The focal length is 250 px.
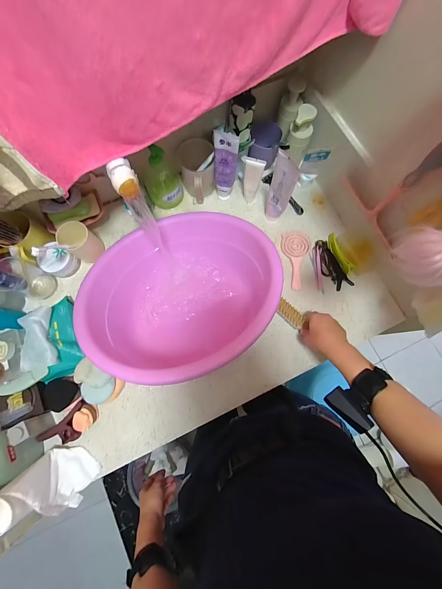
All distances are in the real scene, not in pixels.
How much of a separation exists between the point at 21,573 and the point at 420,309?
1973 millimetres

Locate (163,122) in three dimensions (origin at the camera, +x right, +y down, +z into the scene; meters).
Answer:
(-0.086, -0.256, 0.377)

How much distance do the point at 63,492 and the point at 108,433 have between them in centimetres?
12.3

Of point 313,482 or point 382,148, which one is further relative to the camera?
point 382,148

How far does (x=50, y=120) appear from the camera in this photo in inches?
12.67

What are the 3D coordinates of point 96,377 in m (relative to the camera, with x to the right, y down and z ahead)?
(-0.249, 0.167, 0.507)

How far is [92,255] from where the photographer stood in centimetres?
61.3

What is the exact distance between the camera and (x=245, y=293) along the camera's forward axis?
2.079 ft

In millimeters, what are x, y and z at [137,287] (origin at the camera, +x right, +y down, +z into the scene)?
(-212, -17, 641)

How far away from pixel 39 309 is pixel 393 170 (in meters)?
0.74

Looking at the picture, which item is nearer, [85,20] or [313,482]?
[85,20]

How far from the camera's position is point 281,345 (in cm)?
56.9

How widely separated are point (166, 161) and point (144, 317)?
38.0 centimetres

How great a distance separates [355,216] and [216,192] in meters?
0.35

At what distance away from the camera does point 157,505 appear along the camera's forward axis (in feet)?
1.62

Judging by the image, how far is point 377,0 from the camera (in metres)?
0.33

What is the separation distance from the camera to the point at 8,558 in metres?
1.19

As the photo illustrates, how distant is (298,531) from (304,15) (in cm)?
65.9

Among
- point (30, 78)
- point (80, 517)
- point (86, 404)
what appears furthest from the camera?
point (80, 517)

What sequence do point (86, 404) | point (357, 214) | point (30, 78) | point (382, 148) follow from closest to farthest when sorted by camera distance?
point (30, 78) → point (382, 148) → point (86, 404) → point (357, 214)

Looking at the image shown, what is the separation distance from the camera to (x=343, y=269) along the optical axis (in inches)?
23.21

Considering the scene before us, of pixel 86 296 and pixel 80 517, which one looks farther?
pixel 80 517

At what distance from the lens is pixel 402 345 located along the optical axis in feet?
4.76
